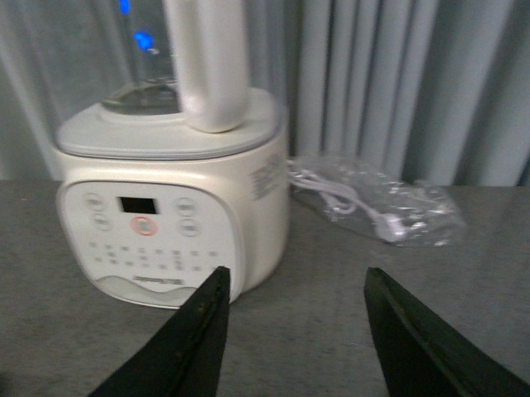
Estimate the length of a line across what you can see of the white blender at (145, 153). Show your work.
True size: about 18.0 cm
Edge pixels: (57, 153), (286, 153)
Apparent size = 286 - 57 = 229 px
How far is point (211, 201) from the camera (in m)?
0.23
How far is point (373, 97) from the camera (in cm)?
46.0
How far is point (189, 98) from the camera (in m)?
0.25
